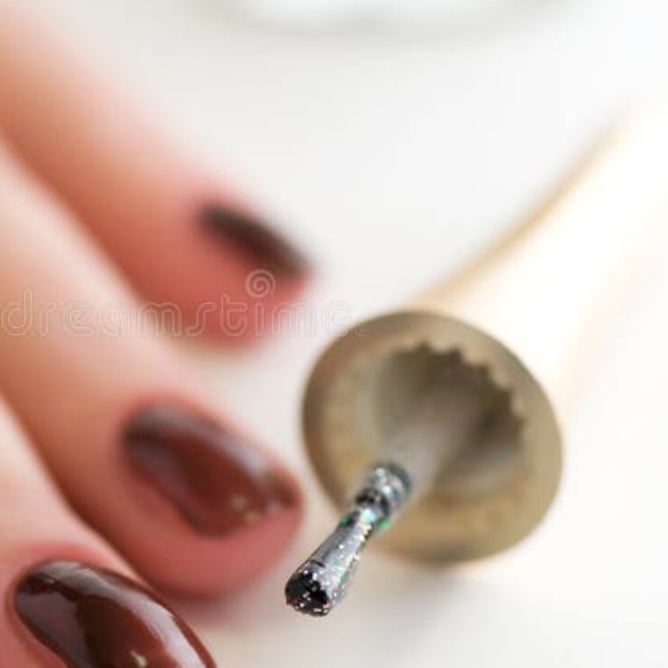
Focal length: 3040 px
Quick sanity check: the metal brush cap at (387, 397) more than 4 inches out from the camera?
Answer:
Yes
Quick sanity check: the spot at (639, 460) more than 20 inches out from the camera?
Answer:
No
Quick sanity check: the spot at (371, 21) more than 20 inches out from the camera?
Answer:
No
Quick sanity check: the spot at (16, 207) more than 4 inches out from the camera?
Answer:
Yes
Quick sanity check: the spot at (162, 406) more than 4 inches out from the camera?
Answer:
Yes
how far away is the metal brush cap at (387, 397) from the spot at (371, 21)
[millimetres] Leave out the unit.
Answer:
103
